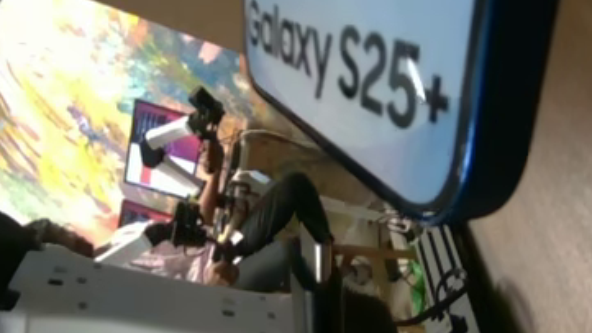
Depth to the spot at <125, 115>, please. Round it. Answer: The estimated depth of the spot at <125, 115> from the camera is 259 centimeters.
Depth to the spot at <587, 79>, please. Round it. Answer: The estimated depth of the spot at <587, 79> from the camera is 42 centimeters.
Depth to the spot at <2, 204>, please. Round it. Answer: The estimated depth of the spot at <2, 204> from the camera is 277 centimeters.
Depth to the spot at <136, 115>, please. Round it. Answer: The estimated depth of the spot at <136, 115> from the camera is 258 centimeters.
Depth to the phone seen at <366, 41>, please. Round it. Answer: The estimated depth of the phone seen at <366, 41> from the camera is 6 centimeters.
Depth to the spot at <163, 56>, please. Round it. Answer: The estimated depth of the spot at <163, 56> from the camera is 246 centimeters.
